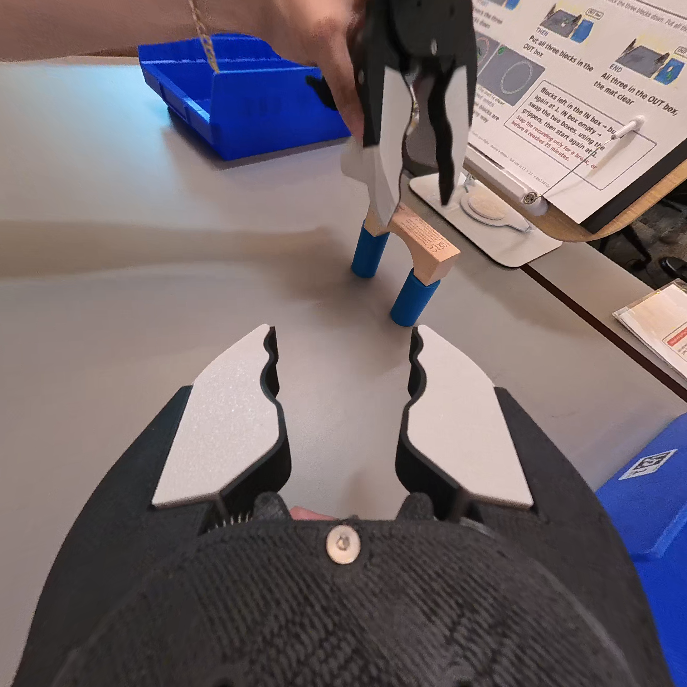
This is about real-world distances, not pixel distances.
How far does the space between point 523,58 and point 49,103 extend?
24.60 inches

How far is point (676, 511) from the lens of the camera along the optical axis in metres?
0.143

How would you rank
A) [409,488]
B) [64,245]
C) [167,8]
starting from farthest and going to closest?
[64,245] → [167,8] → [409,488]

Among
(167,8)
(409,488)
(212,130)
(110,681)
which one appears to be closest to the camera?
(110,681)

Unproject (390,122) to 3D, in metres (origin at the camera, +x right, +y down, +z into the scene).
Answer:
(0.031, -0.146, 0.190)

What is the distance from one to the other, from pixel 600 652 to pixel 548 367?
1.088 ft

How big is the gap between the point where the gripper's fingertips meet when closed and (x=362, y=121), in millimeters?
165

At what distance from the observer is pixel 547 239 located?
45.2cm

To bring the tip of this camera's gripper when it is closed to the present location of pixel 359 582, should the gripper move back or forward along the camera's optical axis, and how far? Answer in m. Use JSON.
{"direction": "back", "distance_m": 0.099}

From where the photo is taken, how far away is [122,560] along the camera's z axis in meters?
0.051

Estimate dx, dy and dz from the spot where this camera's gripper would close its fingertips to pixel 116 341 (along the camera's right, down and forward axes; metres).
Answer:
(-0.191, 0.006, 0.098)

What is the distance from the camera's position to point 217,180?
1.281 feet

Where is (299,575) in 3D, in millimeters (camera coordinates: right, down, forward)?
(-7, 37, 46)

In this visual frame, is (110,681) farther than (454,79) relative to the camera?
No

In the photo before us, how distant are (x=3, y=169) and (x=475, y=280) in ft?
1.877

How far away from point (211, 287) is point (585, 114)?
39.8cm

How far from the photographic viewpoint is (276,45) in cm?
21.5

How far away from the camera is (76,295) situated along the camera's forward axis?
259mm

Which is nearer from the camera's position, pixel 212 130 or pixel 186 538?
pixel 186 538

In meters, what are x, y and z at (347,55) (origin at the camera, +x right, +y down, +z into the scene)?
(0.003, -0.197, 0.197)

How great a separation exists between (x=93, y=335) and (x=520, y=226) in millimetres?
557

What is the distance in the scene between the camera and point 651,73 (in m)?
0.245

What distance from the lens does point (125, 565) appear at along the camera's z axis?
0.166 feet

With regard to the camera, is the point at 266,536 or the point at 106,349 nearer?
the point at 266,536

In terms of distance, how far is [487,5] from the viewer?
31.9cm

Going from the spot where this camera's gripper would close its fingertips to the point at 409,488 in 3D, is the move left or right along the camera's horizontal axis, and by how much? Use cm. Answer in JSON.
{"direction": "right", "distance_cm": 1.7}

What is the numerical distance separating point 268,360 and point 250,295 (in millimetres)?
212
